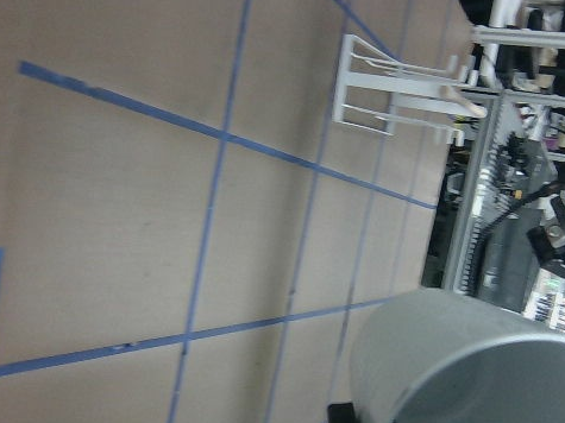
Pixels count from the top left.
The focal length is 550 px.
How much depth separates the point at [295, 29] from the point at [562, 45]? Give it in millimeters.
643

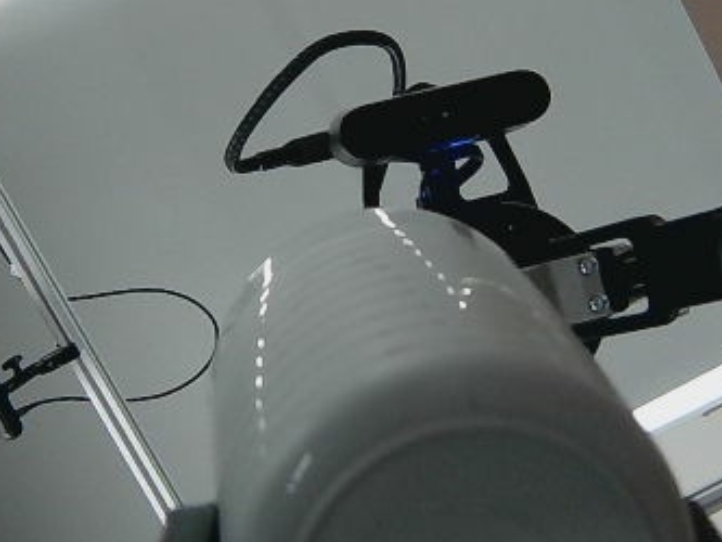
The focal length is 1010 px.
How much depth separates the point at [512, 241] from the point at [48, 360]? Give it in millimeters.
991

